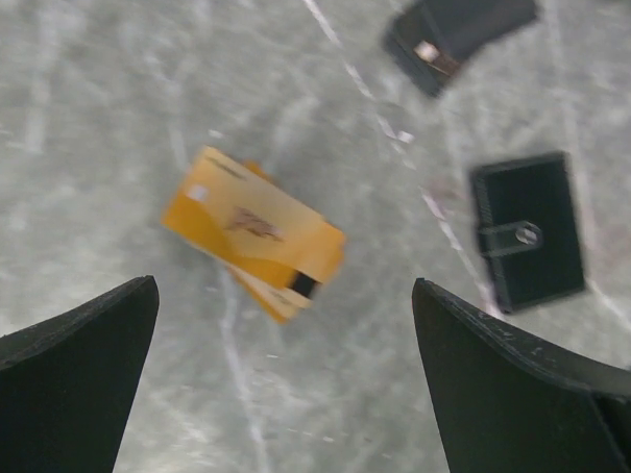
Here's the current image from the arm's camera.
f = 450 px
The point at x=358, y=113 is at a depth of 11.9 inches.
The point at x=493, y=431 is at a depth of 3.5 inches.
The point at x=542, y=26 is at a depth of 13.5 inches.
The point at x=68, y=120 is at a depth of 9.9 inches.
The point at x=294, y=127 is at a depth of 11.4 inches.
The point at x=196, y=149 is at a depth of 10.7 inches.
